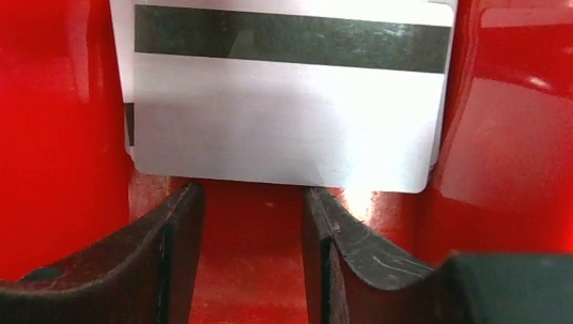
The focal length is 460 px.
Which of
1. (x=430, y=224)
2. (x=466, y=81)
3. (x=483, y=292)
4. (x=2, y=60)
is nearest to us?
(x=483, y=292)

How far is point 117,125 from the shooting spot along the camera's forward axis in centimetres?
13.1

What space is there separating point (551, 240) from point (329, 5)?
0.073 metres

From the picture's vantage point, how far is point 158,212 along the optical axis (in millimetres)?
112

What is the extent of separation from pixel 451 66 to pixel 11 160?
0.110 m

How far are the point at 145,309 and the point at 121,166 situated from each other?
0.209ft

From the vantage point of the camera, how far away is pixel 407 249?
0.535 ft

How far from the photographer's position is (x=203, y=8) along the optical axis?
117 mm

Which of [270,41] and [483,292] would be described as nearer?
[483,292]

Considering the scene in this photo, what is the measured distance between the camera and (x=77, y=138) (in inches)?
4.36

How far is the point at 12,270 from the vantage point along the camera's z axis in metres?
0.093

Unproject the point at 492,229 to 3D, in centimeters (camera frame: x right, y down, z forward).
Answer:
(4.8, 1.6, 11.1)

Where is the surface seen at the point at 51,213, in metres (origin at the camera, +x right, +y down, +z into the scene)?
(-0.053, 0.012, 0.104)

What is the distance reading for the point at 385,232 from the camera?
0.527 ft

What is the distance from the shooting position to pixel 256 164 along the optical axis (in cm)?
13.3

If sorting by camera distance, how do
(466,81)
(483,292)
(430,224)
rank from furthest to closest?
1. (430,224)
2. (466,81)
3. (483,292)

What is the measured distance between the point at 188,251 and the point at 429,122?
7.5 centimetres

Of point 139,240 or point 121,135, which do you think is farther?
point 121,135

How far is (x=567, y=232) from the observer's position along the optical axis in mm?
84

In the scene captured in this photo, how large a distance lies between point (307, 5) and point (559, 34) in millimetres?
58

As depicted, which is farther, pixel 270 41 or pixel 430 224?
pixel 430 224

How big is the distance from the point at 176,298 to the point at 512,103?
87 mm

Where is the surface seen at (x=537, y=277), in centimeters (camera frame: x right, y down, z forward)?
(1.8, 0.8, 3.4)
